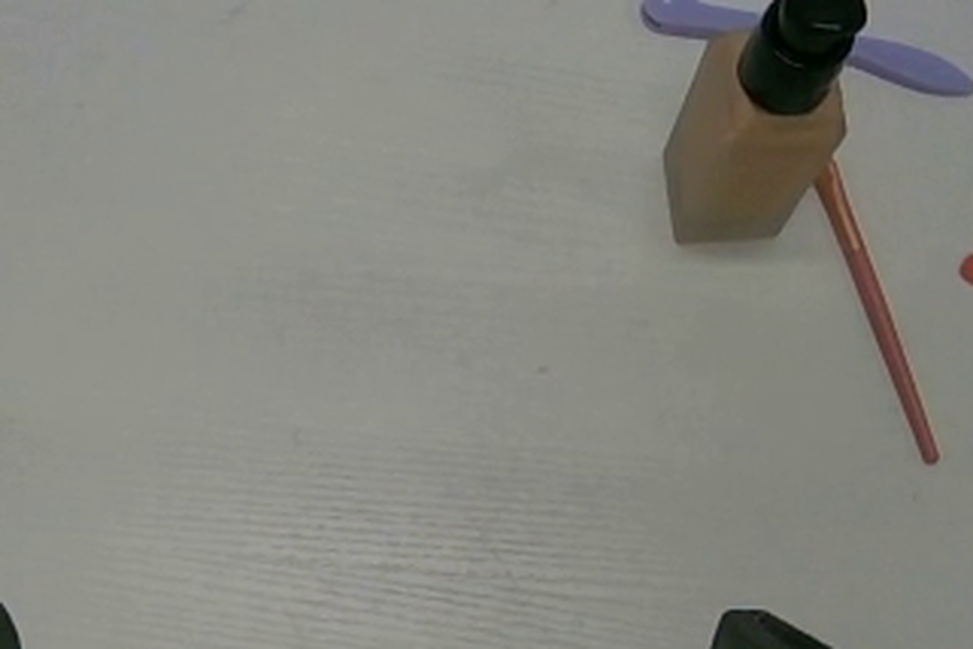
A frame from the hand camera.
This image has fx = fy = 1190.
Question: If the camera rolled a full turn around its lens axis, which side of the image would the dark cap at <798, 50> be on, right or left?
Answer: right

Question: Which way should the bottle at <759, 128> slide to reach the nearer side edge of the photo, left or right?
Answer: right

